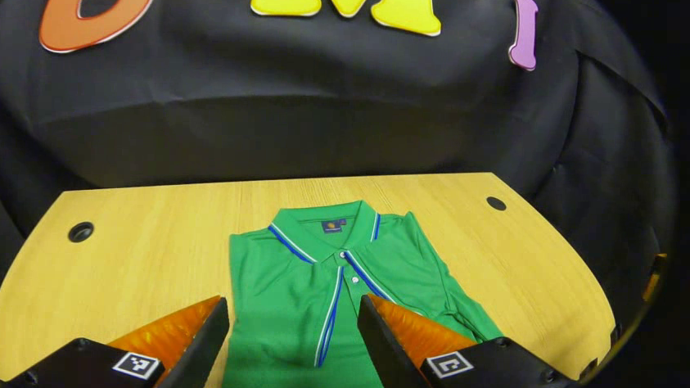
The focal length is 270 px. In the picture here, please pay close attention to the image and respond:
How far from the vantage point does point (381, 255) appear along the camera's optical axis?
1.127 ft

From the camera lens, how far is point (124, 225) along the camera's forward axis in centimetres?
29.7

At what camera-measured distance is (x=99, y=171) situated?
337 millimetres

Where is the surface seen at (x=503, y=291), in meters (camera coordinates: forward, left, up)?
(0.313, -0.246, -0.159)

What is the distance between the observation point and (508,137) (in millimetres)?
612

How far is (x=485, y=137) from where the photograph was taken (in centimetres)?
58.7

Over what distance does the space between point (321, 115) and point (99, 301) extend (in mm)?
466

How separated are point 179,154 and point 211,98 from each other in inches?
5.11

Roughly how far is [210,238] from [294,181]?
0.691 ft

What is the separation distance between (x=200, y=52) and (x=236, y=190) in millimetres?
280

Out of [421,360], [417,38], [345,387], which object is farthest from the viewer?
[417,38]

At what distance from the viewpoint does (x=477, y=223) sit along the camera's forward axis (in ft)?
1.492

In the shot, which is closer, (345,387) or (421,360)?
(421,360)

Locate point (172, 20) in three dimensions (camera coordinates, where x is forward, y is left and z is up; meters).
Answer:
(0.254, 0.250, 0.318)

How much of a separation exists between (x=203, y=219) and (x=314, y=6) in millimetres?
431

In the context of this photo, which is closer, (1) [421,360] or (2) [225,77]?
(1) [421,360]

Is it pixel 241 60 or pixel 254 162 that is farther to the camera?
pixel 254 162

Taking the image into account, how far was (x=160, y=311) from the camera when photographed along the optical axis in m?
0.204

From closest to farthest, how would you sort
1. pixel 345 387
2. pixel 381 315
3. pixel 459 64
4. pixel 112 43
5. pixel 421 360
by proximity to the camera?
pixel 421 360
pixel 381 315
pixel 345 387
pixel 112 43
pixel 459 64

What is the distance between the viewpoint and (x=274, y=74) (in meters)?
0.367

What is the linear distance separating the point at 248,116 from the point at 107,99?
0.870 ft

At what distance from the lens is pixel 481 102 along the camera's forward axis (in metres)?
0.508

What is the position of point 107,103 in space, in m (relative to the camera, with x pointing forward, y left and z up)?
(0.279, 0.391, 0.184)
